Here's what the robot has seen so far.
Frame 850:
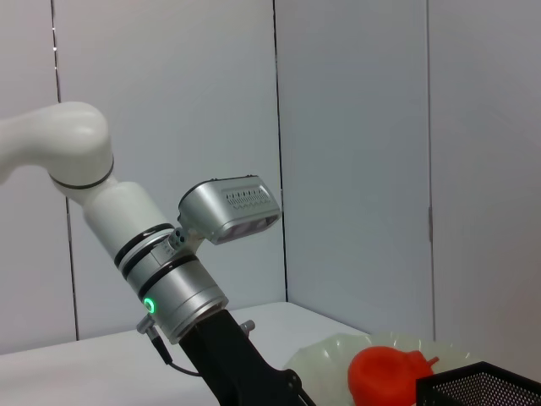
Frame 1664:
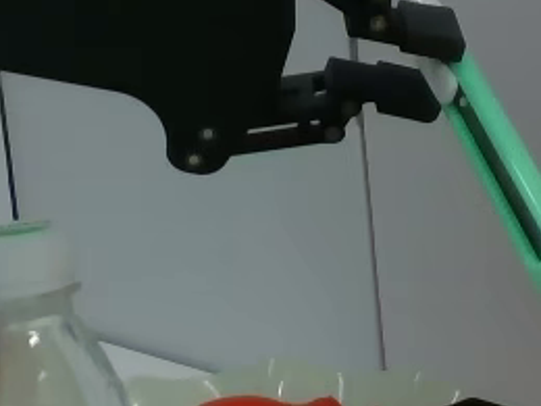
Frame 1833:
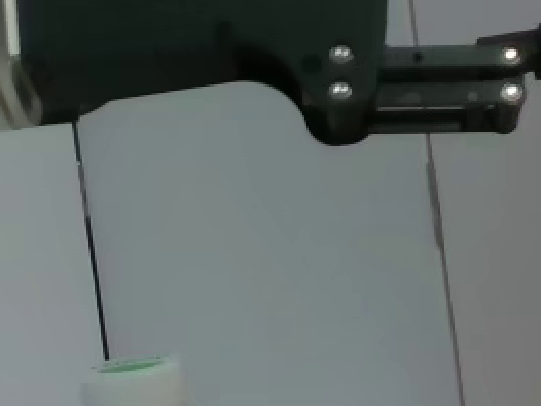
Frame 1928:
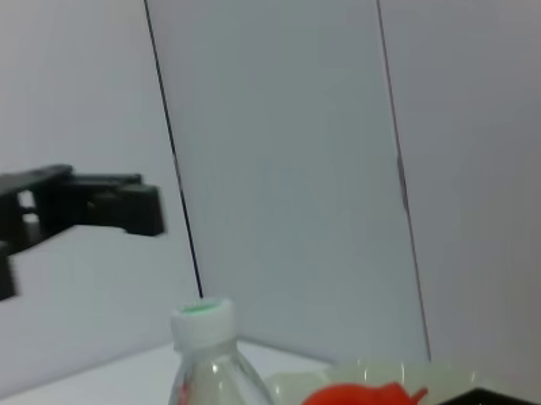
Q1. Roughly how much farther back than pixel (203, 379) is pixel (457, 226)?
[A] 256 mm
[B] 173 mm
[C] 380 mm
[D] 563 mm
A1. A

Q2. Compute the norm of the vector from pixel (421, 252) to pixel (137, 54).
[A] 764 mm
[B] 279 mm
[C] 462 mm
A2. C

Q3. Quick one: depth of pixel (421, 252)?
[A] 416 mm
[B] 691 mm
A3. B

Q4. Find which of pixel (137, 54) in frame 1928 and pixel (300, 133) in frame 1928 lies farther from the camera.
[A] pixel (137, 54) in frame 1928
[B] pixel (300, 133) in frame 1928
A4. A

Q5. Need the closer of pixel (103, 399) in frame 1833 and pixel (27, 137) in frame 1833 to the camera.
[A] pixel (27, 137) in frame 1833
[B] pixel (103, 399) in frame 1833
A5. B

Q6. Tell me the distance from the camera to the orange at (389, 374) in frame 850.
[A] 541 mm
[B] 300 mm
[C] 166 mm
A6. A

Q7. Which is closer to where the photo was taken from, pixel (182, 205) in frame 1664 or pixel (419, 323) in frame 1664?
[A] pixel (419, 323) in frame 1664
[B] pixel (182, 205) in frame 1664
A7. A

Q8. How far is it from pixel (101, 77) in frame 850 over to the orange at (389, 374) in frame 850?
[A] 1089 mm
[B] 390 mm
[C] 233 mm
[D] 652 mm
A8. D

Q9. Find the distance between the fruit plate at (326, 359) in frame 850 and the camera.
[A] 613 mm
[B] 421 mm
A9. A

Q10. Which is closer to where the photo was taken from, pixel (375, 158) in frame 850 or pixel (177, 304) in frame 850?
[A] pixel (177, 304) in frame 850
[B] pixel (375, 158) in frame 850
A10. A

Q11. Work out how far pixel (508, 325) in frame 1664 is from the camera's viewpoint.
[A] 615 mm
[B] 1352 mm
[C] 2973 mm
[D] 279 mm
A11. A

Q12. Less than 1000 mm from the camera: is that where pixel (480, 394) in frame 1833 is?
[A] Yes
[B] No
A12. A

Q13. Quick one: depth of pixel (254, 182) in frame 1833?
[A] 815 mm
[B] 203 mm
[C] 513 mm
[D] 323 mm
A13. A

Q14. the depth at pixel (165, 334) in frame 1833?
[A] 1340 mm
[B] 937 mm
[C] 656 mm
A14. B

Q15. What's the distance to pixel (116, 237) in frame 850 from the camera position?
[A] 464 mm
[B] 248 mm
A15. A

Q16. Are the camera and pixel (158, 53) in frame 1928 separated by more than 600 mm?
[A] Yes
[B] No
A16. A

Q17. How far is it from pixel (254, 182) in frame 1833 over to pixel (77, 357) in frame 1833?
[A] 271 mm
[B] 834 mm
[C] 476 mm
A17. A

